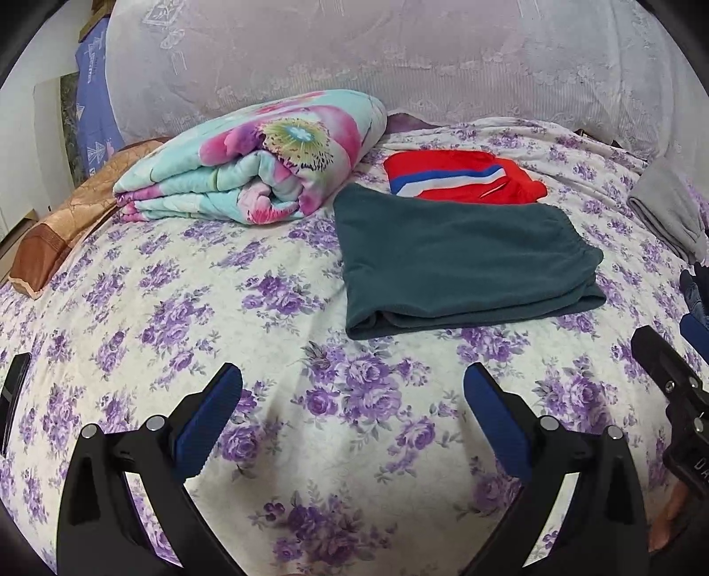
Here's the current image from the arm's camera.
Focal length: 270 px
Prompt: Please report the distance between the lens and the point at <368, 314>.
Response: 183 mm, roughly.

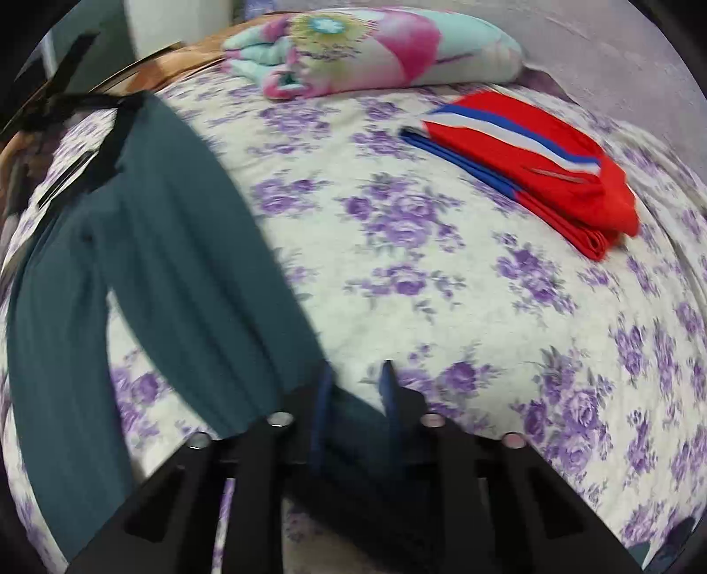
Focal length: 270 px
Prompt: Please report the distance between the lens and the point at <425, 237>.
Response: 156 mm, roughly.

